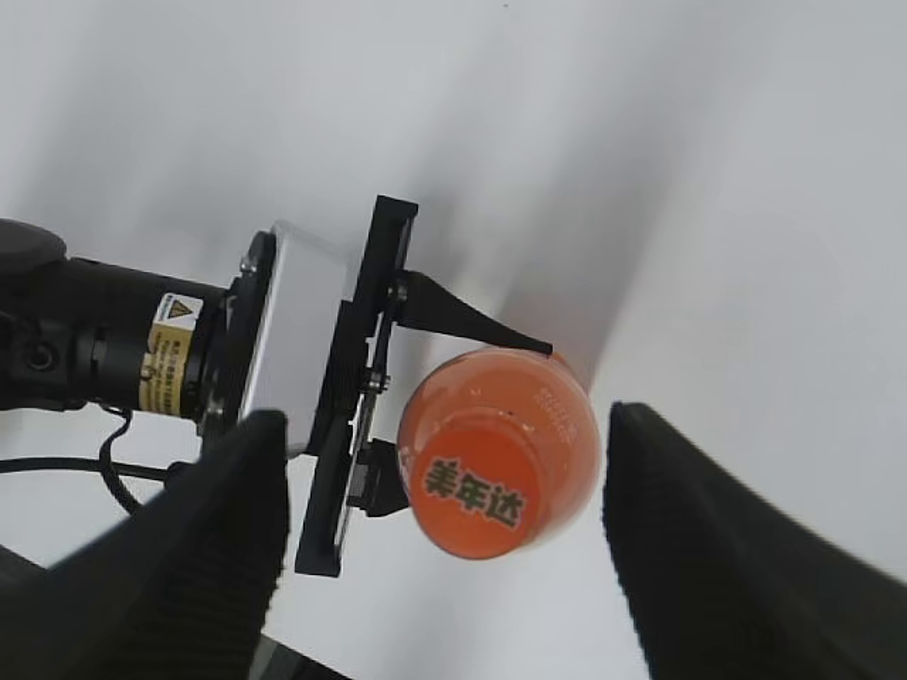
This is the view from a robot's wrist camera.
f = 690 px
does the gripper's pointing line pass within 8.8 mm of the cap near (489, 483)
(yes/no)
Answer:
No.
What forward advance puts the fingertips level with the cap near (489, 483)? Tell me briefly.
Answer:
Approximately 18 mm.
